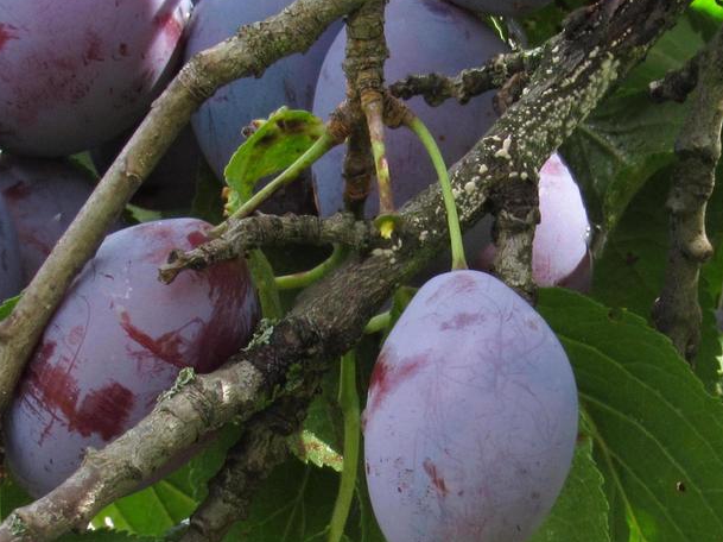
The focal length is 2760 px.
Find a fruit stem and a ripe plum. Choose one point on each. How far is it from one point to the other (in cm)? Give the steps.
Fruit stem: pixel (444, 193), depth ≈ 39.4 cm
Ripe plum: pixel (467, 424), depth ≈ 36.5 cm
Difference in the image plane ≈ 3.4 cm
Depth difference = 39.4 - 36.5 = 2.9 cm
Distance = √(difference in the image plane² + depth difference²) = √(3.4² + 2.9²) = 4.5 cm
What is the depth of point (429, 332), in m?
0.372
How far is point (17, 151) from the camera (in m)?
0.452
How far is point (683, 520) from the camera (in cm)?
44.3
